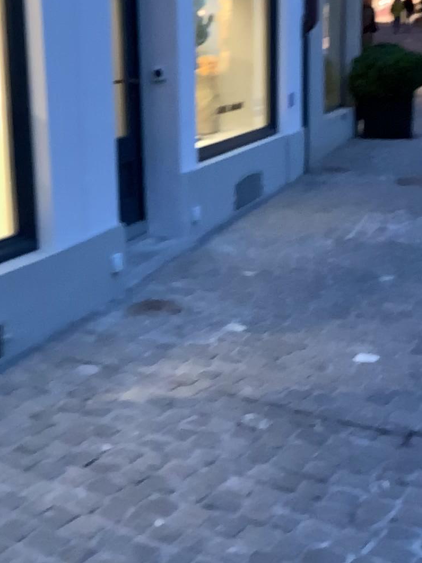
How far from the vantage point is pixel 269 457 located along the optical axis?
2.93 metres

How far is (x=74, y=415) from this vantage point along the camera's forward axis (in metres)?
3.22

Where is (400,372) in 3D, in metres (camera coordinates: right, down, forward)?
(0.73, 0.35, 3.61)

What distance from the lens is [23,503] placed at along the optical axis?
2633mm

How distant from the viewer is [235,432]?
3099 millimetres

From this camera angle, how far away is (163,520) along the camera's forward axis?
2.56m

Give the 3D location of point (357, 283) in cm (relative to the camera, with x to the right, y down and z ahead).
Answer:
(76, 1, 478)

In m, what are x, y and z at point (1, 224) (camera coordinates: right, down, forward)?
(-0.97, -0.26, 4.18)

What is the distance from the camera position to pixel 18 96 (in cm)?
395

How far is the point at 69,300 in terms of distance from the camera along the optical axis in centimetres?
415

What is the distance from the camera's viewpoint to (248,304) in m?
4.43

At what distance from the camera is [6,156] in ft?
13.2
